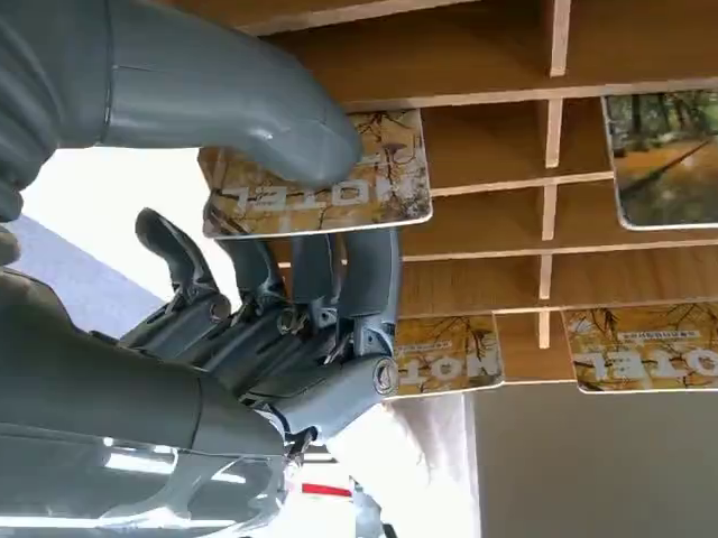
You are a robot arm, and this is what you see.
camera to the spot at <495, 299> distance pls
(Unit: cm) 17.1 cm or so.
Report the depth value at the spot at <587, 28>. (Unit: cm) Somewhere near 12.7 cm.
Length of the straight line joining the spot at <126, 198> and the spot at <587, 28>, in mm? Looks like 299 mm.
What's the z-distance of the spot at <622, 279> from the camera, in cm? I'd estimate 16.5 cm.
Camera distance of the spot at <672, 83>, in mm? It's 114 mm away.
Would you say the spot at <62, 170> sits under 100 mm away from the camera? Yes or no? No
